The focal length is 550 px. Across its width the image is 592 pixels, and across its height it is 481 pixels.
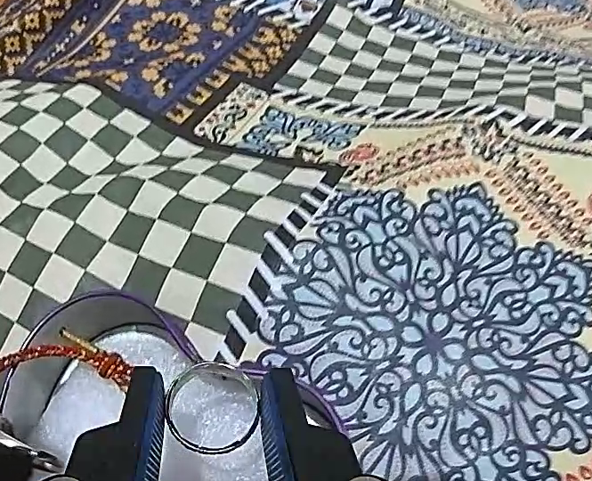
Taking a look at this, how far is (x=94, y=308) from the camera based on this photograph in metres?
0.153

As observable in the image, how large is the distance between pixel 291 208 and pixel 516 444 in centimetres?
11.4

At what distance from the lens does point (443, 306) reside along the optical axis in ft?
0.571

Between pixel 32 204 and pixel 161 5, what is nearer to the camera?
pixel 32 204

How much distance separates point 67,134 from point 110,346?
11.7 centimetres

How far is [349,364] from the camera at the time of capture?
0.168 metres

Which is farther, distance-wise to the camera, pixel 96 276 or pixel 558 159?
pixel 558 159

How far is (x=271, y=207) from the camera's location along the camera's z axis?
20.3 centimetres

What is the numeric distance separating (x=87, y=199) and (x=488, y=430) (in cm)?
16.6

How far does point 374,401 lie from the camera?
0.162 metres

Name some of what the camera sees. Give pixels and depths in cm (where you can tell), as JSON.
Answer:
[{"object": "plain silver ring", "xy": [213, 409]}, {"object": "heart-shaped tin", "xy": [315, 407]}, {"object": "patchwork bedspread", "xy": [435, 287], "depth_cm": 17.8}]

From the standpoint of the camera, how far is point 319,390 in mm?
166

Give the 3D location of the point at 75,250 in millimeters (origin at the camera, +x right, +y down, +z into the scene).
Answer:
(-81, 4, 192)

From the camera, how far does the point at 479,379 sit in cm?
16.1

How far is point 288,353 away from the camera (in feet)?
0.564

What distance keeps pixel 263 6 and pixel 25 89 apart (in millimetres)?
152

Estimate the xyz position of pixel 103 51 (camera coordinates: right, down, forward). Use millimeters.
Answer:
(-106, -109, 285)
